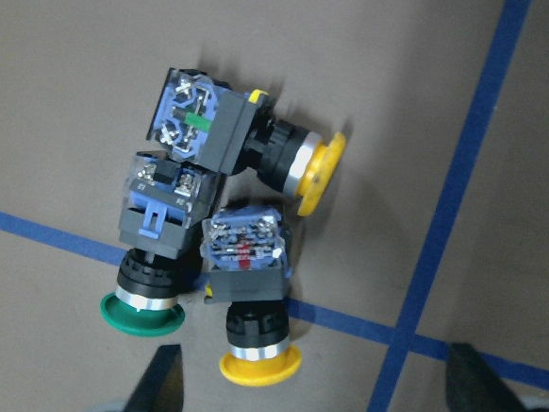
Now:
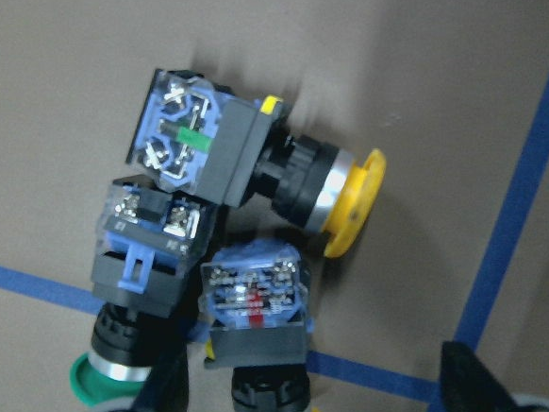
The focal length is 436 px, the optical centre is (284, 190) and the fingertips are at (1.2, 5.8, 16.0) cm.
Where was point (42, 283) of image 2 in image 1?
[78, 240]
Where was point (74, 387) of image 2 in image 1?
[104, 314]
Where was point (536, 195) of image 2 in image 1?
[472, 172]
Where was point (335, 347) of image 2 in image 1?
[311, 296]
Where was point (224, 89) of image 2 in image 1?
[222, 84]
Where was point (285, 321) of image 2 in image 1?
[266, 265]
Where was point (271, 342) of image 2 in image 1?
[256, 281]
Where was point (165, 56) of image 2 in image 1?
[177, 58]
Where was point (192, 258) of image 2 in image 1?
[197, 215]
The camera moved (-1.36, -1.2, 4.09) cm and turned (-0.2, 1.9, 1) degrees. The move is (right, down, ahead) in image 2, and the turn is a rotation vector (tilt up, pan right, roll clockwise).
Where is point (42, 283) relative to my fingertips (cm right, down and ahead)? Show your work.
Match in image 1: (78, 240)
Lens distortion: small
With the camera's turn undone = (78, 240) rotated by (0.2, -1.9, -1) degrees = (61, 243)
Disparity in y = 243 − 283 = -40 px
Pixels from centre = 243 − 190 = 53 px
Depth = (focal length × move down − pixels from centre × move ahead) ÷ disparity = (436 × (-1.2) − 53 × 4.09) ÷ (-40) = (-523.2 − 216.77) ÷ (-40) = -739.97 ÷ (-40) = 18.5 cm
Right of the camera = (x − centre x) × depth ÷ focal length = (42 − 284) × 18.5 ÷ 436 = -10.3 cm
Down from the camera = (y − centre y) × depth ÷ focal length = (283 − 190) × 18.5 ÷ 436 = 3.9 cm
From the fingertips = (right, down, depth) − fingertips = (-10.3, 3.9, 18.5) − (1.2, 5.8, 16.0) = (-11.5, -1.9, 2.5) cm
Between the fingers? no
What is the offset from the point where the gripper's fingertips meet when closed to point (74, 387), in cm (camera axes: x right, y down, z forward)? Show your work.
Match in image 1: (104, 314)
Lens distortion: small
With the camera's turn undone = (104, 314) rotated by (0.2, -1.9, -1) degrees = (89, 317)
Disparity in y = 317 − 387 = -70 px
Pixels from centre = 317 − 190 = 127 px
Depth = (focal length × move down − pixels from centre × move ahead) ÷ disparity = (436 × (-1.2) − 127 × 4.09) ÷ (-70) = (-523.2 − 519.43) ÷ (-70) = -1042.63 ÷ (-70) = 14.9 cm
Right of the camera = (x − centre x) × depth ÷ focal length = (74 − 284) × 14.9 ÷ 436 = -7.2 cm
Down from the camera = (y − centre y) × depth ÷ focal length = (387 − 190) × 14.9 ÷ 436 = 6.7 cm
From the fingertips = (right, down, depth) − fingertips = (-7.2, 6.7, 14.9) − (1.2, 5.8, 16.0) = (-8.4, 0.9, -1.1) cm
Between the fingers? no
